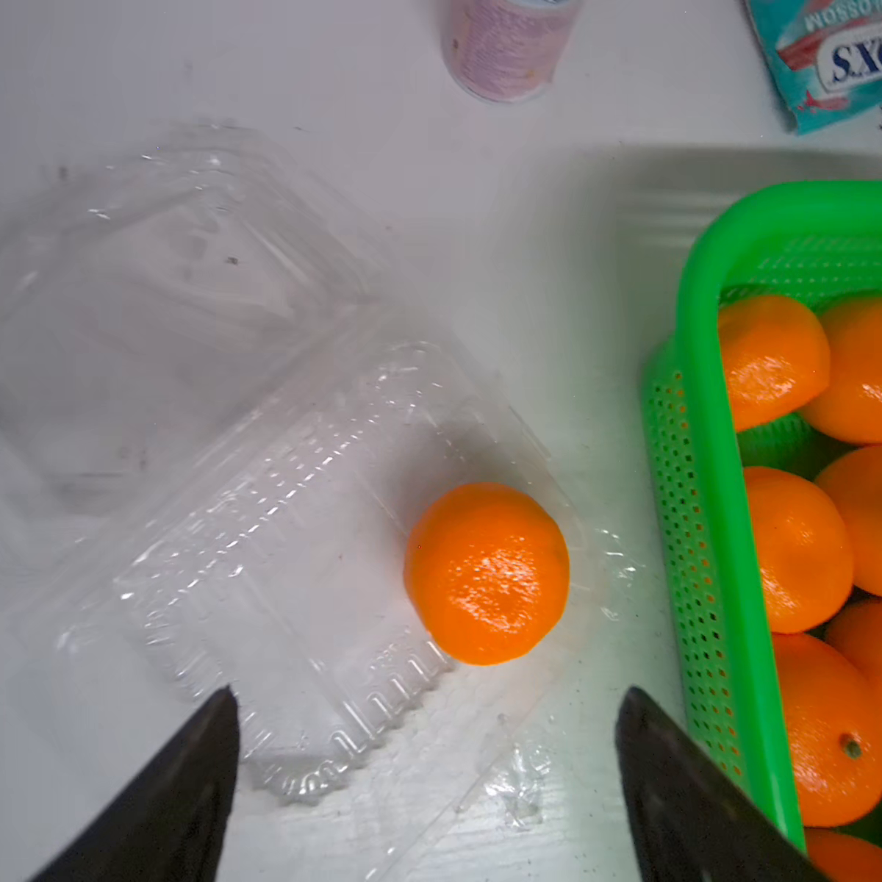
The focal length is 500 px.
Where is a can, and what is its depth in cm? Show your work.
Position in the image: (508, 38)
Endpoints: (446, 51), (562, 51)
Span in the image = 562 - 446 = 116 px
Real span ≈ 6.8 cm
Distance = focal length × real span / span in the image = 500 × 6.8 / 116 = 29.3 cm
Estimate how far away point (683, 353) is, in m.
0.196
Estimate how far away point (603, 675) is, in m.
0.263
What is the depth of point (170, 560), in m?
0.244
